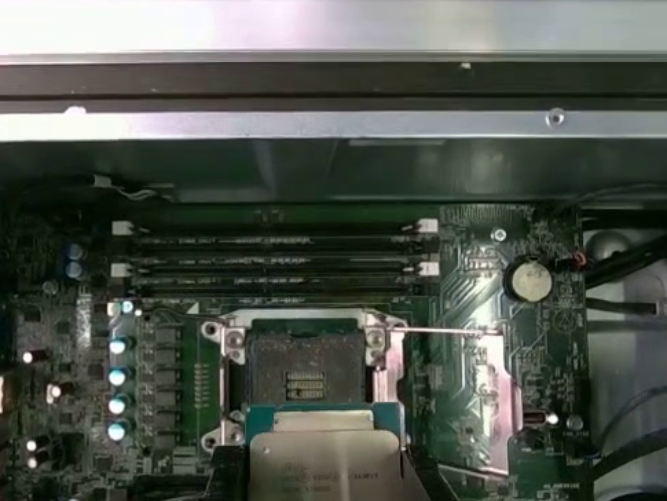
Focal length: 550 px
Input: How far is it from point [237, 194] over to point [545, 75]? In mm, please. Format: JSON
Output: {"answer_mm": 161}
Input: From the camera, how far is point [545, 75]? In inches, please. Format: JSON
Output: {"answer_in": 5.3}
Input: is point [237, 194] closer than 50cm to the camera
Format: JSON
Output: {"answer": true}
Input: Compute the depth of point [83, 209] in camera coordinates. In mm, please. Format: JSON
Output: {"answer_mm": 269}
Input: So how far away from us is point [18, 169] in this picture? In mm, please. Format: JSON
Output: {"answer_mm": 197}
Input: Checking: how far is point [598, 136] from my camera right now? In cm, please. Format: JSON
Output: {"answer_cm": 13.5}
